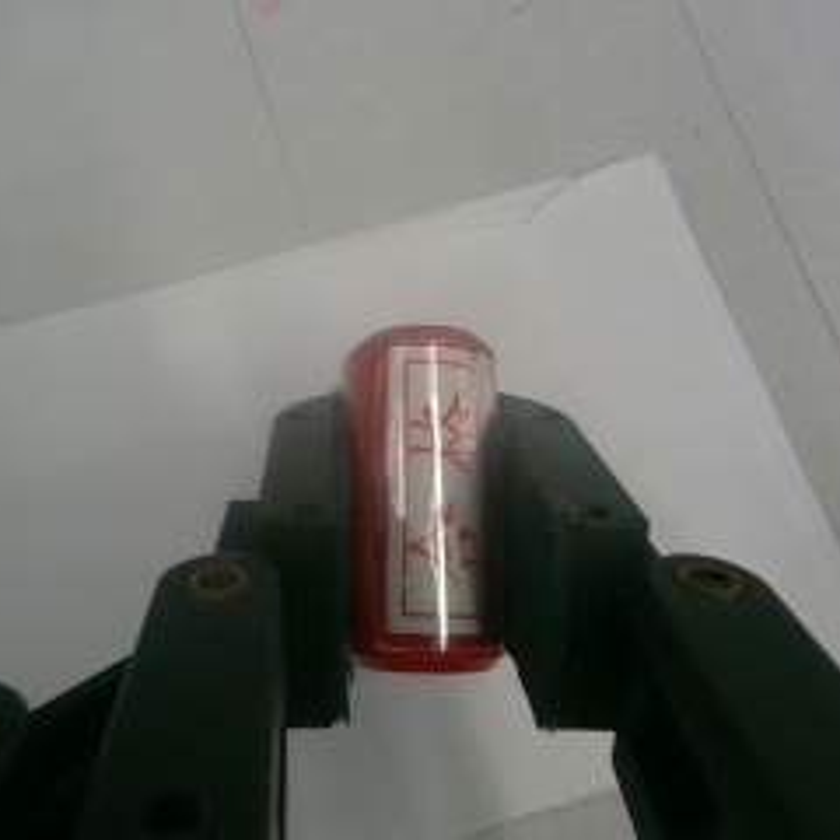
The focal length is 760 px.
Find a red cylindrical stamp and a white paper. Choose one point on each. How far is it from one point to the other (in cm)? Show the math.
Red cylindrical stamp: pixel (418, 369), depth ≈ 9.7 cm
White paper: pixel (78, 421), depth ≈ 13.5 cm
Offset in the image plane ≈ 5.7 cm
Depth offset = 13.5 − 9.7 = 3.8 cm
Straight-line distance = √(offset in the image plane² + depth offset²) = √(5.7² + 3.8²) = 6.9 cm
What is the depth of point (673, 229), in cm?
14.7
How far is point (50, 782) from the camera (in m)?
0.063
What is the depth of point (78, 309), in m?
0.140
